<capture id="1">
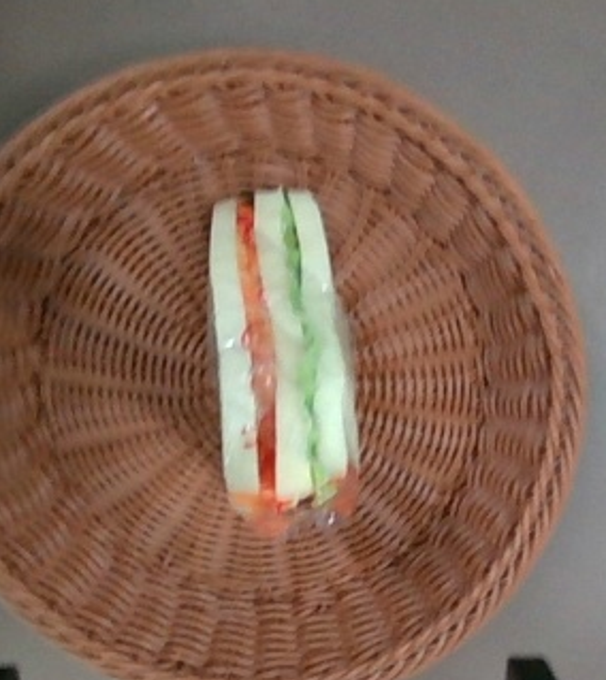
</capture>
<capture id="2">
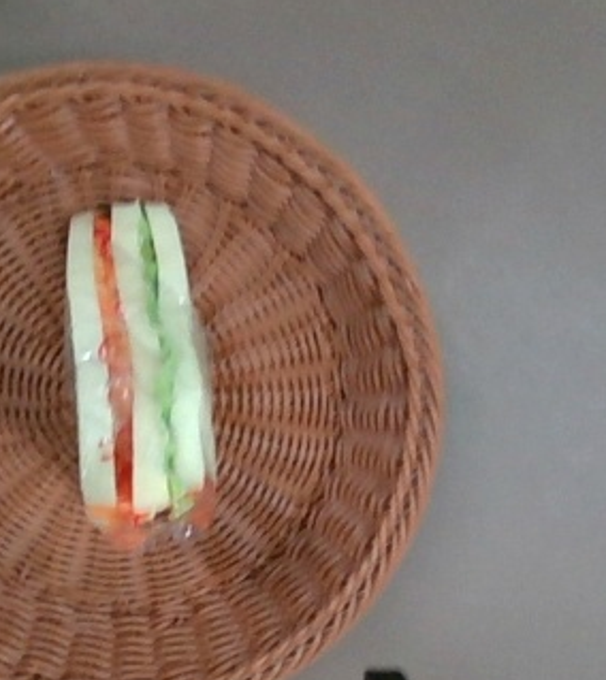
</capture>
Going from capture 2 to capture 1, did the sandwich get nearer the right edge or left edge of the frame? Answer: right edge
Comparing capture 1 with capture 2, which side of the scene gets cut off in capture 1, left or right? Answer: right
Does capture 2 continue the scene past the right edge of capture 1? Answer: yes
